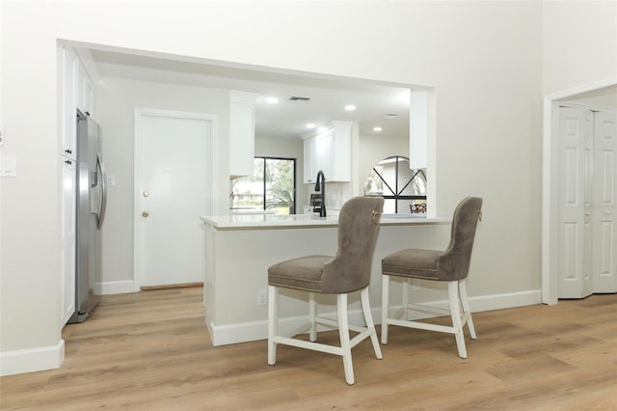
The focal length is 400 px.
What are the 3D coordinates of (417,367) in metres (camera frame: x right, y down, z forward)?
(0.64, 0.95, 2.36)

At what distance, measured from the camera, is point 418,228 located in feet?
10.9

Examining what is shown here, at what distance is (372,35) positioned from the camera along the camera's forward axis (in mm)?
3104

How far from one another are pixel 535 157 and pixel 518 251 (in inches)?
35.2

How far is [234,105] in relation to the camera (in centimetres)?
500

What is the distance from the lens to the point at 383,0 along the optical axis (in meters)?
3.15

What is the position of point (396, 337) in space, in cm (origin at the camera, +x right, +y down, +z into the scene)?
(63, 94, 286)

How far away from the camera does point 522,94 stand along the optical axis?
3.70 meters

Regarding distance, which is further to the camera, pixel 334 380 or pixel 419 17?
pixel 419 17

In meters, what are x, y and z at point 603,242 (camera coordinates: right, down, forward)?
(3.13, 0.39, 4.25)

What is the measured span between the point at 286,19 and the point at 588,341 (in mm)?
3095

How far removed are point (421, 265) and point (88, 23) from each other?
250 cm

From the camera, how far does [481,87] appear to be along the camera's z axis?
3520 mm

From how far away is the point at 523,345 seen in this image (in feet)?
8.86

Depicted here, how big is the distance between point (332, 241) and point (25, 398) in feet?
6.70

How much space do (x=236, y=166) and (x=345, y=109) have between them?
1.89 metres

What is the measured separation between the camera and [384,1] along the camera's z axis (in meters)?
3.15

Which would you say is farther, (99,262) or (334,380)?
(99,262)

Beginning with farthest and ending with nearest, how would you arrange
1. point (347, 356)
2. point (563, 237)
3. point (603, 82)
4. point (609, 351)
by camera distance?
point (563, 237) > point (603, 82) > point (609, 351) > point (347, 356)

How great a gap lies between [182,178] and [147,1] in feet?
7.76

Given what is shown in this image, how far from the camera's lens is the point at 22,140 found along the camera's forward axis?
2246 millimetres

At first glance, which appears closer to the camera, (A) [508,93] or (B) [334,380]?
(B) [334,380]

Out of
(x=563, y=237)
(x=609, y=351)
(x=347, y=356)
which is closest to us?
(x=347, y=356)
